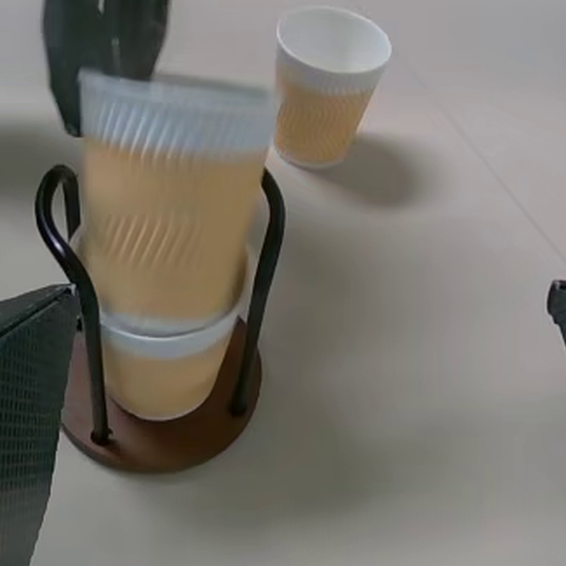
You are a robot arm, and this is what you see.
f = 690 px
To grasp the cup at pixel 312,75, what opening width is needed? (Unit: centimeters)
I'd say 5.8 centimeters.
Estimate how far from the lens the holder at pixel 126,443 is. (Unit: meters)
Approximately 0.311 meters.
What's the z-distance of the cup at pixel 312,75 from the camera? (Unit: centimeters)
40.5 centimeters from the camera.
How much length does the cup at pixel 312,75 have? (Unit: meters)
Somewhere around 0.100 meters.
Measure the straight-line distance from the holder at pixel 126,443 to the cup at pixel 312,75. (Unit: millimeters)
Roughly 231 millimeters.
